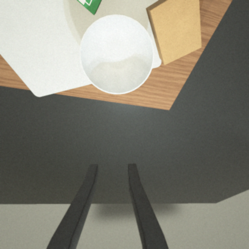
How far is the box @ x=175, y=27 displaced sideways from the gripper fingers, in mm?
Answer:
Right by 131 millimetres.
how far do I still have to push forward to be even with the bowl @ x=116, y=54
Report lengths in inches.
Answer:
12.2 inches.
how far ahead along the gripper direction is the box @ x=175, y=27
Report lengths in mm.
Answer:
245 millimetres.
